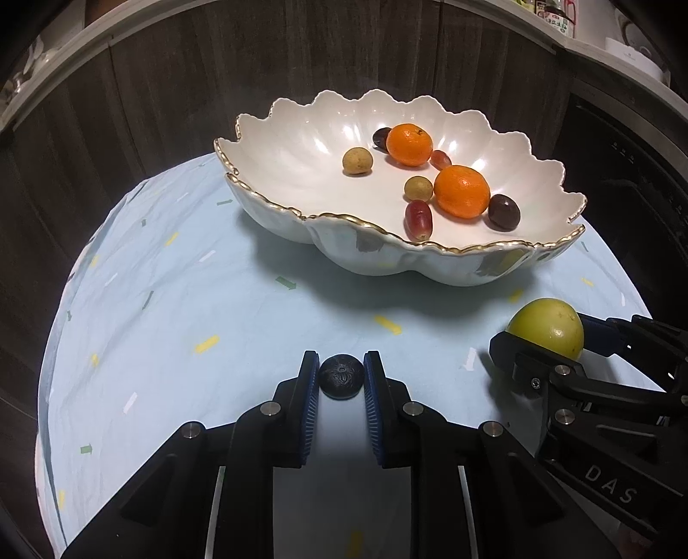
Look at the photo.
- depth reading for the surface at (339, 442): 4.1 inches.
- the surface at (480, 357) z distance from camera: 5.0 inches.
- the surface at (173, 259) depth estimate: 6.7 inches.
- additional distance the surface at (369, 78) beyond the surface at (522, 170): 6.6 inches.
